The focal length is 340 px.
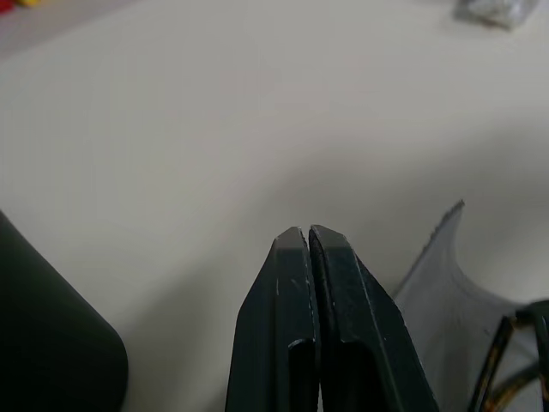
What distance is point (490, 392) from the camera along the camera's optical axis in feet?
0.395

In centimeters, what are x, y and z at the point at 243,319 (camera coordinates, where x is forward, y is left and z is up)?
(6.3, 0.6, -2.1)

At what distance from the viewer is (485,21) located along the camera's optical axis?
0.306 meters

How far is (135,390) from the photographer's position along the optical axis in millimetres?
133

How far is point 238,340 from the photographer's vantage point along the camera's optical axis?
0.060 meters

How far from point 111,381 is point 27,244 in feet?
0.212

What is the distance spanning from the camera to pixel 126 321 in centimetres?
14.5

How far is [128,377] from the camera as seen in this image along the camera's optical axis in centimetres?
13.5

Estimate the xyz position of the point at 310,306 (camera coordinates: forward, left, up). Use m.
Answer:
(0.063, -0.007, -0.018)

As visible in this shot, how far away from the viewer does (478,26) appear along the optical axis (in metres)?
0.301

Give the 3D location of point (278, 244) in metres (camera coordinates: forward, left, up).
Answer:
(0.080, -0.001, -0.009)

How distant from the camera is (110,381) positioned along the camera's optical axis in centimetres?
12.3

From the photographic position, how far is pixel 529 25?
302 millimetres

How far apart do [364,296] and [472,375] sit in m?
0.094
